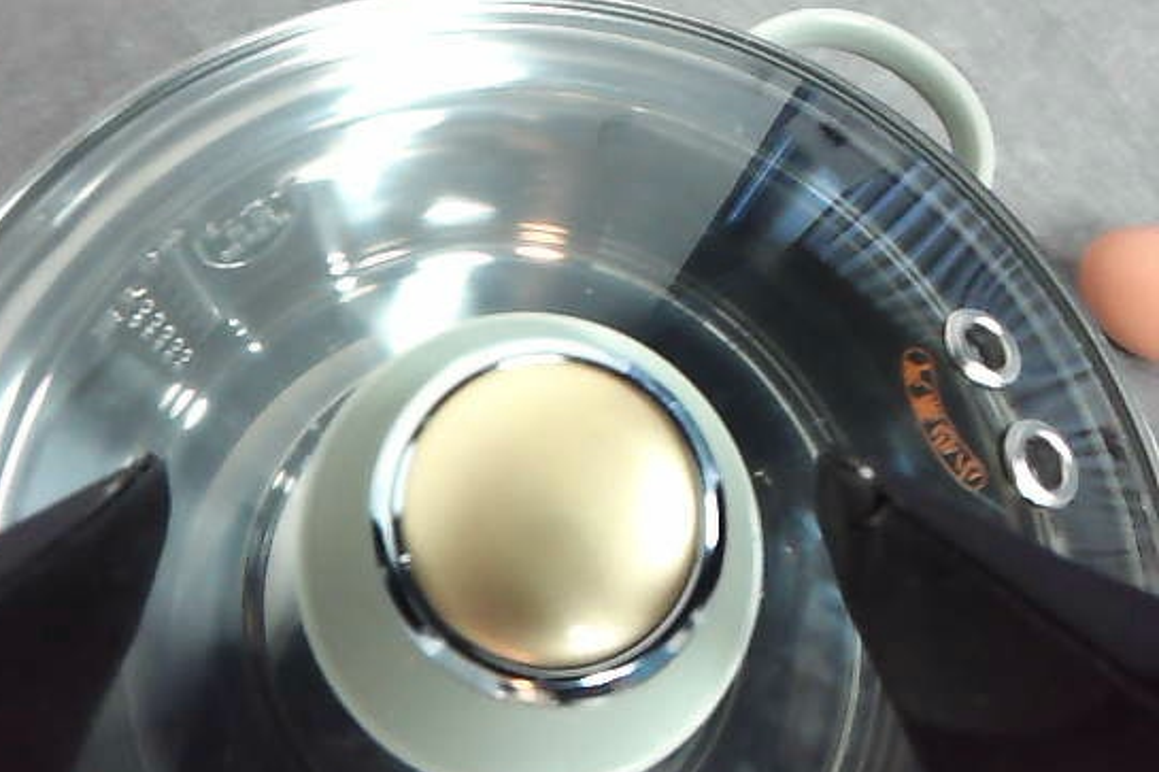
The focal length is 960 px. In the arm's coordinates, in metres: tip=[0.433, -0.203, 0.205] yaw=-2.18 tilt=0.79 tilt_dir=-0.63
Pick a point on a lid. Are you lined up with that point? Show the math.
Lid: pixel (381, 173)
Going straight down, the gripper lands at: (493, 481)
Gap right in the picture ≈ -0.026 m
Gap up in the picture ≈ 0.091 m
Picture right, in the arm's axes = (cos(yaw), sin(yaw)) = (cos(-2.18), sin(-2.18)) = (-0.572, -0.820)
Picture up, in the arm's axes = (-sin(yaw), cos(yaw)) = (0.820, -0.572)
Move = gap right * picture right + gap up * picture up = -0.026 * (-0.572, -0.820) + 0.091 * (0.820, -0.572) = (0.089, -0.031) m
Goal = tip + move = (0.433, -0.203) + (0.089, -0.031) = (0.522, -0.234) m
Length of the move = sqrt(0.089^2 + (-0.031)^2) = 0.094 m
Lined up (within 0.02 m)? 0.094 >= 0.02, so no
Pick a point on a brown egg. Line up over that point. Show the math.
Brown egg: pixel (1119, 269)
Going straight down, the gripper lands at: (493, 481)
Gap right in the picture ≈ 0.211 m
Gap up in the picture ≈ 0.108 m
Picture right, in the arm's axes = (cos(yaw), sin(yaw)) = (cos(-2.18), sin(-2.18)) = (-0.572, -0.820)
Picture up, in the arm's axes = (-sin(yaw), cos(yaw)) = (0.820, -0.572)
Move = gap right * picture right + gap up * picture up = 0.211 * (-0.572, -0.820) + 0.108 * (0.820, -0.572) = (-0.032, -0.235) m
Goal = tip + move = (0.433, -0.203) + (-0.032, -0.235) = (0.401, -0.438) m
Length of the move = sqrt((-0.032)^2 + (-0.235)^2) = 0.237 m
Lined up to begin with (within 0.02 m)? 0.237 >= 0.02, so no
